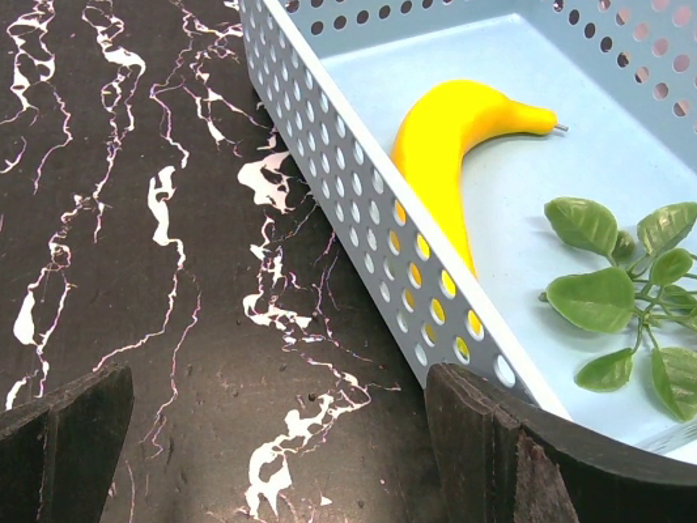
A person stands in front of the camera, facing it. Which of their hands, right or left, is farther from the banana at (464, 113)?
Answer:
right
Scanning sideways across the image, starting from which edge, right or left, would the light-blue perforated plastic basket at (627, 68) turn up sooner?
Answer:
right
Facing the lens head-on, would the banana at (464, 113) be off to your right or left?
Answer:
left
